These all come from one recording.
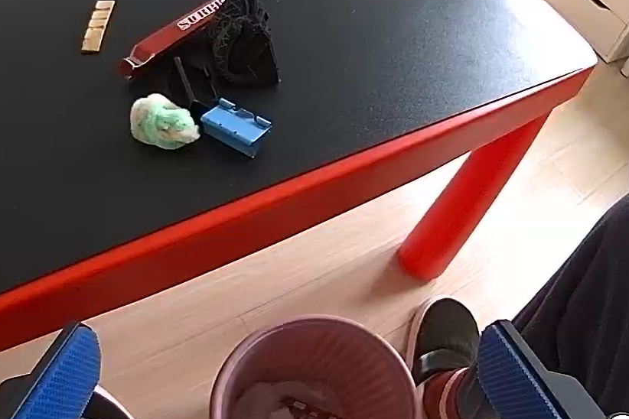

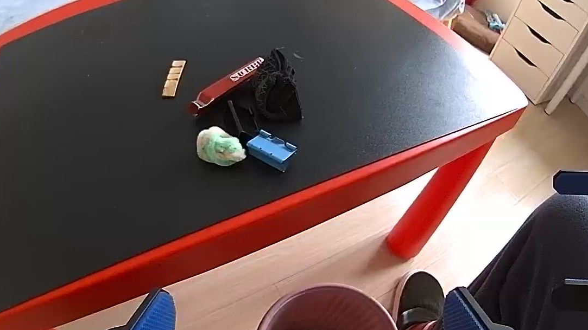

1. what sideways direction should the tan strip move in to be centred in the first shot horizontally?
Right
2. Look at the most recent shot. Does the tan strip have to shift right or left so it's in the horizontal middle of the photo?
Right
